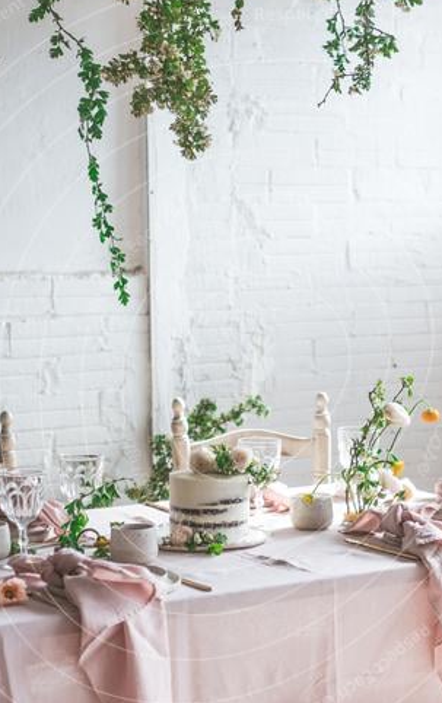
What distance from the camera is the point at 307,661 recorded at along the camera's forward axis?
274 cm

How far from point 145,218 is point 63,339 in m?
0.45

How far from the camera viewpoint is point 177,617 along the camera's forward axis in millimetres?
2594

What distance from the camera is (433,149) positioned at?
508 centimetres

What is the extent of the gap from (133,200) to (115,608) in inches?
87.3

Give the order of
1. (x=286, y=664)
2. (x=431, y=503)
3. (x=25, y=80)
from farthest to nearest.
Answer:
(x=25, y=80), (x=431, y=503), (x=286, y=664)

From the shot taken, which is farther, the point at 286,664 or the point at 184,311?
the point at 184,311

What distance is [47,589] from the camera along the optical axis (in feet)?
8.59

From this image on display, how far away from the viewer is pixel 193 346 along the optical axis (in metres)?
4.67

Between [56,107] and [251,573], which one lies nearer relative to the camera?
[251,573]

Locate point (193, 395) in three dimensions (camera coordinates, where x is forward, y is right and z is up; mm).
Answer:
(4685, -86, -139)

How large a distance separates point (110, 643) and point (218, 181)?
2414 mm

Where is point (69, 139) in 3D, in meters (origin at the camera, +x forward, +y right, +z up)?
(4.43, -0.44, 0.62)

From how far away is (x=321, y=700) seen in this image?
276 centimetres

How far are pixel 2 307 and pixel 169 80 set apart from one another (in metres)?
1.07

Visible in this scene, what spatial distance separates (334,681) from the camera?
9.06 ft

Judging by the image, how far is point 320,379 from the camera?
16.0ft

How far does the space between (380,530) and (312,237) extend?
194cm

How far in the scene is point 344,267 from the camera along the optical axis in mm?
4926

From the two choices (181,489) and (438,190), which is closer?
(181,489)

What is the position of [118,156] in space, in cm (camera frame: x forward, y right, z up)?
(453, -30, 58)

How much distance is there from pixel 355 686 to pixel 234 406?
6.69ft

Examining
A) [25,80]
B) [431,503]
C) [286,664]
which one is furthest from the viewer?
[25,80]
